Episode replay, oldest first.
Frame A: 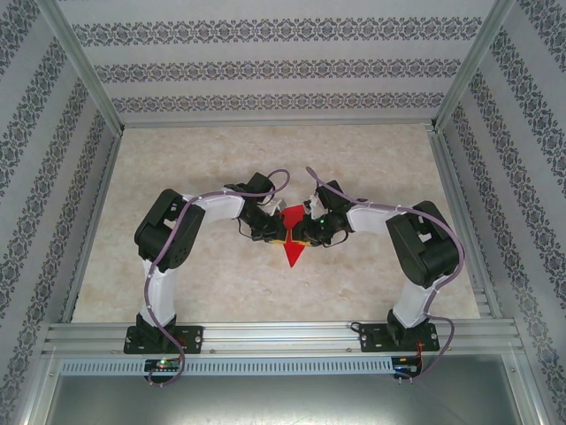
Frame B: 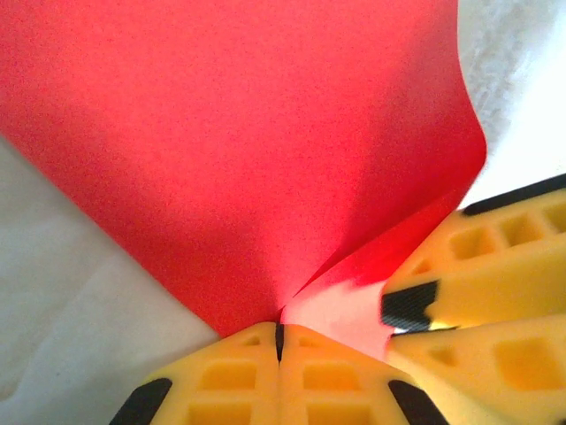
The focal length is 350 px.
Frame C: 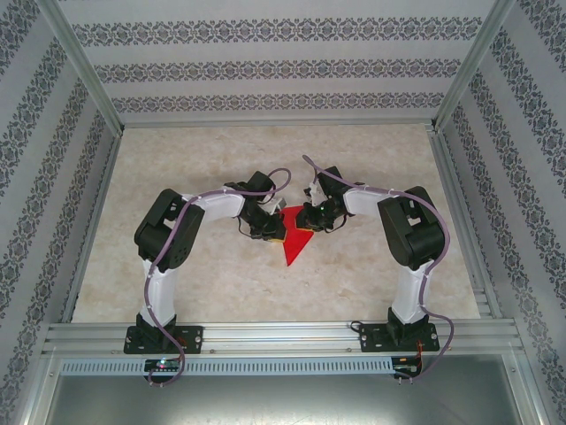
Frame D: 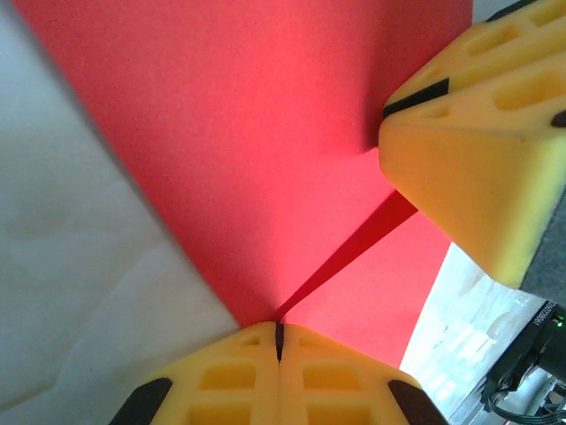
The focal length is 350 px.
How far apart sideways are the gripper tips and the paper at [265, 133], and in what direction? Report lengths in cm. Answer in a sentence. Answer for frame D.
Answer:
The lateral offset of the paper at [265, 133] from the gripper fingertips is 0.3 centimetres left.
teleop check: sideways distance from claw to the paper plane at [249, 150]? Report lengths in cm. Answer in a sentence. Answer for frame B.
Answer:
The sideways correction needed to align the end effector with the paper plane at [249, 150] is 0.6 centimetres left.
